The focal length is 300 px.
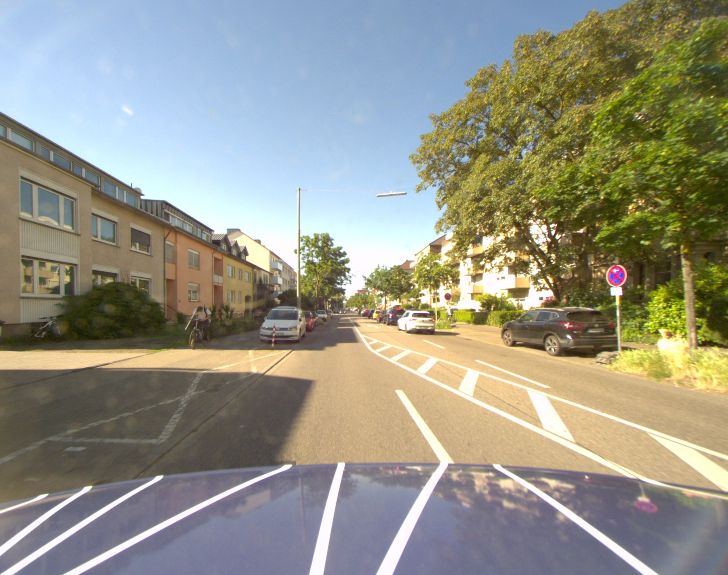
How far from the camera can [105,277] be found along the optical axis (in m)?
17.4

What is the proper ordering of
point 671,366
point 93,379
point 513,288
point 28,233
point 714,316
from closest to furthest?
point 93,379 < point 671,366 < point 714,316 < point 28,233 < point 513,288

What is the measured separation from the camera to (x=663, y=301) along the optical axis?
12068mm

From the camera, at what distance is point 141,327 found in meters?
14.1

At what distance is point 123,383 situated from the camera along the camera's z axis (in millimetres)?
6189

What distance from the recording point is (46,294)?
13.7m

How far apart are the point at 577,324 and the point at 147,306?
18884 mm

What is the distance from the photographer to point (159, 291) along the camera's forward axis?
21.4 m

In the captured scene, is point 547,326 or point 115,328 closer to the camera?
point 547,326

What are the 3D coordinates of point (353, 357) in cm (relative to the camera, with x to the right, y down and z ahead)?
(-38, 239, 1023)

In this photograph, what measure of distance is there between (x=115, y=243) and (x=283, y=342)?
12.7 metres

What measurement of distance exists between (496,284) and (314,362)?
107 ft

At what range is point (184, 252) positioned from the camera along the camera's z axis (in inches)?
982

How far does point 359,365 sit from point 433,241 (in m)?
63.4

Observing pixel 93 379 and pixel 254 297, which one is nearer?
pixel 93 379

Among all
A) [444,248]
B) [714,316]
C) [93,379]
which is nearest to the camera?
[93,379]

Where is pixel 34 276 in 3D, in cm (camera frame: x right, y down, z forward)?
(-1360, -48, 1158)

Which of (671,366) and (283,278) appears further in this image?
(283,278)

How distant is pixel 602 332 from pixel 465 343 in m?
5.94

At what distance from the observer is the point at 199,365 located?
837 cm

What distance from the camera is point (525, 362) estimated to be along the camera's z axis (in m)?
10.1

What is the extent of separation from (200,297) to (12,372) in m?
22.0

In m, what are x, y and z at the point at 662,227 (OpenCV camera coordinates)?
(7.41, -1.46, 8.32)
